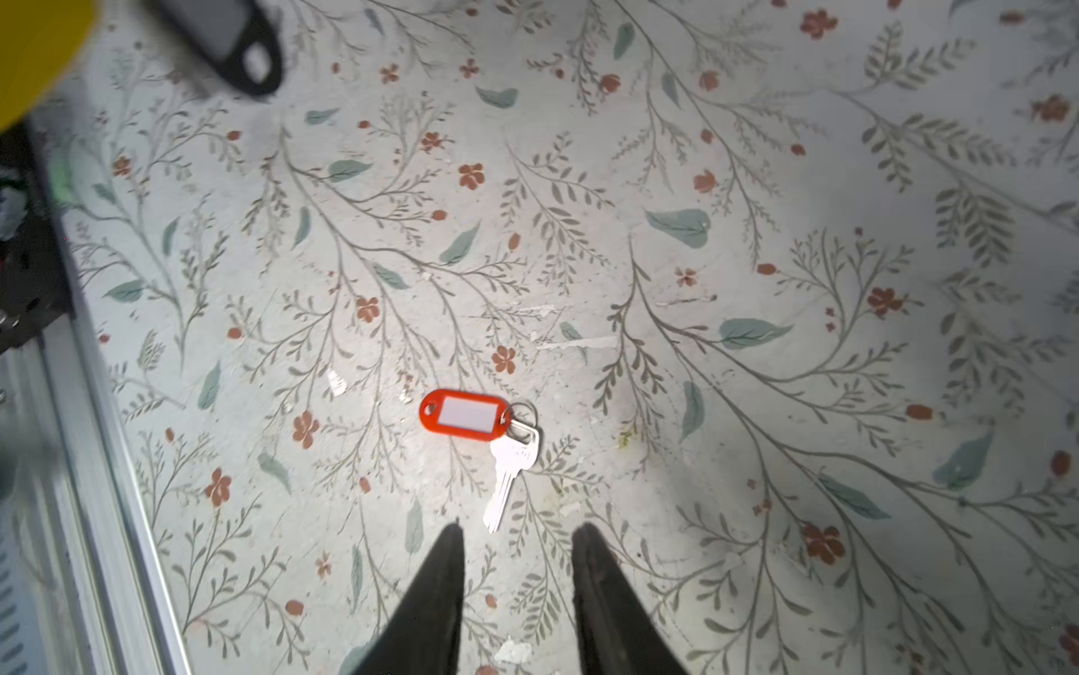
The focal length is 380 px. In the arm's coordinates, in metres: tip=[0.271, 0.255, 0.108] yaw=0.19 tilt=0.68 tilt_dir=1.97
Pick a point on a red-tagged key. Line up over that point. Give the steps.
Red-tagged key: pixel (510, 467)
Spot straight below the gripper: (549, 476)
Gap right in the image ≈ -0.020 m
Gap up in the image ≈ 0.004 m
Image right, in the arm's axes = (cos(yaw), sin(yaw)) = (cos(0.19), sin(0.19)) = (0.982, 0.189)
Image up, in the arm's axes = (-sin(yaw), cos(yaw)) = (-0.189, 0.982)
Move = gap right × image right + gap up × image up = -0.020 × (0.982, 0.189) + 0.004 × (-0.189, 0.982) = (-0.020, 0.000) m
New position = tip + move = (0.271, 0.255) + (-0.020, 0.000) = (0.251, 0.255) m
Distance to move = √((-0.020)² + 0.000²) = 0.02000 m
Lined up before moving (within 0.02 m)? 0.02000 ≥ 0.02, so no
